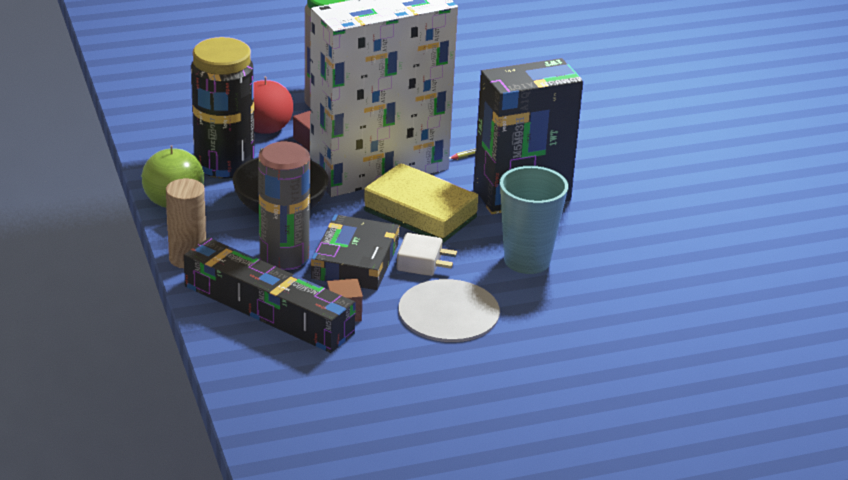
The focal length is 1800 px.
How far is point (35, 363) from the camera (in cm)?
291.1
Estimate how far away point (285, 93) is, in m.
2.125
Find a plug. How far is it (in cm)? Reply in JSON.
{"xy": [422, 255], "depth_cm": 190.6}
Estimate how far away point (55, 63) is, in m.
3.746
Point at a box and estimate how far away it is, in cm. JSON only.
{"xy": [270, 294], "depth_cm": 180.7}
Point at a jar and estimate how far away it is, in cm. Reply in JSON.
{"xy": [222, 105], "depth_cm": 199.9}
